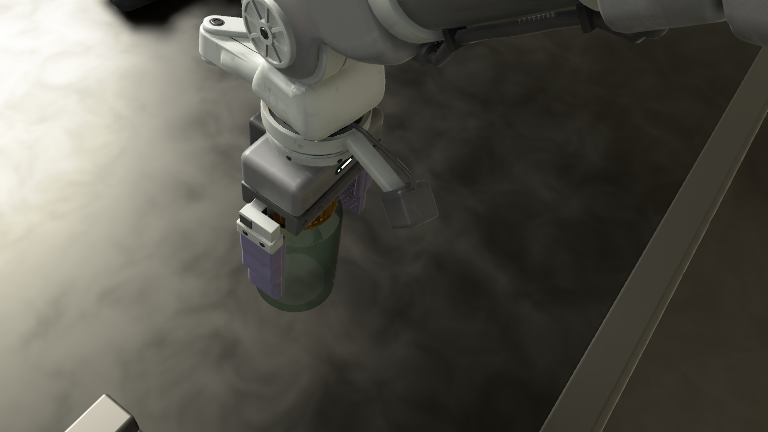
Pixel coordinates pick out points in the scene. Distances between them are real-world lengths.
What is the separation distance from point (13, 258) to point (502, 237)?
1.421ft

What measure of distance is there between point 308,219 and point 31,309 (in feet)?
0.869

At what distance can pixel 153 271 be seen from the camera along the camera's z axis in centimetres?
59.4

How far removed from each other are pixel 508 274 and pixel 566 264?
59mm

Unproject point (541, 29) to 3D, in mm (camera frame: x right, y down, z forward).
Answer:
(60, -71, 263)

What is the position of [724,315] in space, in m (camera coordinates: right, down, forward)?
(0.817, 0.239, 1.658)

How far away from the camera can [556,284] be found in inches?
24.98

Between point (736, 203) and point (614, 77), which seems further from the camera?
point (736, 203)

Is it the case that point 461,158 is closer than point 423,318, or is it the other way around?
point 423,318

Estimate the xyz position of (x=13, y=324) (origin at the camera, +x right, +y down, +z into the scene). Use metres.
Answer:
(-0.296, 0.087, 0.551)

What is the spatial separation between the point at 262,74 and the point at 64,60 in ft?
1.411

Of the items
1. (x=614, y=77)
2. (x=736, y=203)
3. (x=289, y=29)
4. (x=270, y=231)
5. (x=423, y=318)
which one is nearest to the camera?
(x=289, y=29)

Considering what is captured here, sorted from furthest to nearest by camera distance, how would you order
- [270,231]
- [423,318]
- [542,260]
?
[542,260] > [423,318] > [270,231]

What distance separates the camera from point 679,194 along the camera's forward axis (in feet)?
2.354

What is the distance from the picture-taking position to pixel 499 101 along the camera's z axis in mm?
767

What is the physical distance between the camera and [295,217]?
1.472ft

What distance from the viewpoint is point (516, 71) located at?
799mm

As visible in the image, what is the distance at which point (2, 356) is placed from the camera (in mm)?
535

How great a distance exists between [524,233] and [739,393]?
3.807ft

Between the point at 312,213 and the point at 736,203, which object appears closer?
the point at 312,213

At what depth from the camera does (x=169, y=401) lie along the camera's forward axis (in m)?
0.530

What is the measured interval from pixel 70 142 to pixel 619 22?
23.04 inches

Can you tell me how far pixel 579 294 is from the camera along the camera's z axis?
0.631 m
